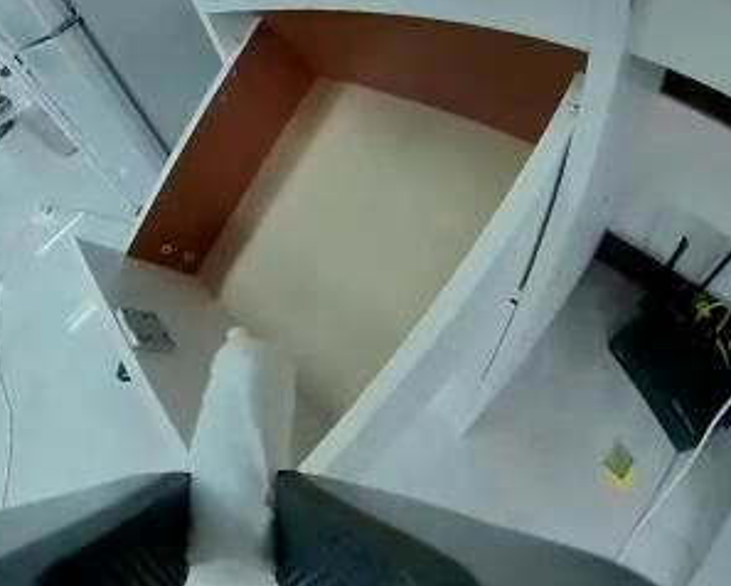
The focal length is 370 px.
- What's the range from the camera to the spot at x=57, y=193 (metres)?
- Roughly 1.361 m from the viewpoint.
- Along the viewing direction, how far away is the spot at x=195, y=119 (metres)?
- The spot at x=195, y=119 sits about 0.311 m away.
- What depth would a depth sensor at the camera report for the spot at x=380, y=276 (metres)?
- 0.314 m.
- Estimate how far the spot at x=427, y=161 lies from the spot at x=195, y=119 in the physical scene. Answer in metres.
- It's about 0.217 m.
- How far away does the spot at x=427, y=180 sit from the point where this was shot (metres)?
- 0.314 m from the camera.
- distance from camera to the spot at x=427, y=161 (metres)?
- The camera is 0.318 m from the spot at x=427, y=161.
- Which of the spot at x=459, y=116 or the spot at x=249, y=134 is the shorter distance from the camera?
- Should be the spot at x=459, y=116.
